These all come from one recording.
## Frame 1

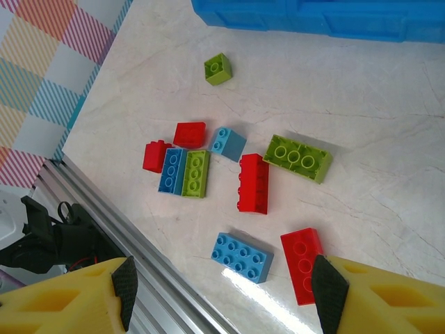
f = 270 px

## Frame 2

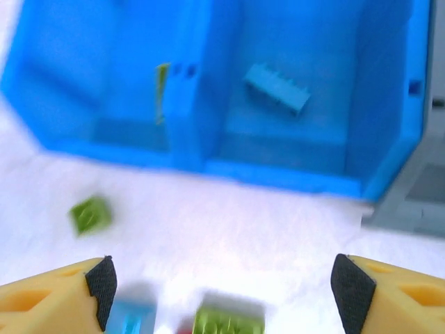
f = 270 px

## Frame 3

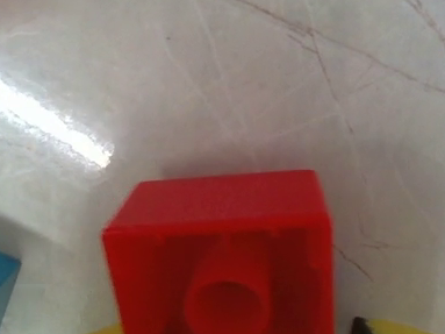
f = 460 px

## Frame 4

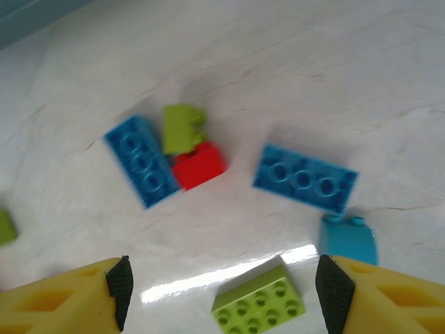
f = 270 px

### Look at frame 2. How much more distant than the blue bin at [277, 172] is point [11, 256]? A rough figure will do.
Approximately 90mm

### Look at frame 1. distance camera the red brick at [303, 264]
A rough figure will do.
Approximately 252mm

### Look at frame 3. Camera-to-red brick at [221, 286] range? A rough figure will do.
Approximately 67mm

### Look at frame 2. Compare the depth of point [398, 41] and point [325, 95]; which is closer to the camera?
Point [398, 41]

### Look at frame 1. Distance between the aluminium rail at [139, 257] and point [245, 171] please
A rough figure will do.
Approximately 222mm

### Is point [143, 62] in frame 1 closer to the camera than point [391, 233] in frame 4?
No

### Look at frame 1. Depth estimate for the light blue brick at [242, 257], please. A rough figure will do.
Approximately 286mm

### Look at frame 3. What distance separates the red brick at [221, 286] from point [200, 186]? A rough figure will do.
Approximately 18mm

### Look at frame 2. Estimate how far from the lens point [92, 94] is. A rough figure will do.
Approximately 308mm

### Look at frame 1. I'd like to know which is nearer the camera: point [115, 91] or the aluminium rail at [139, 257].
The aluminium rail at [139, 257]

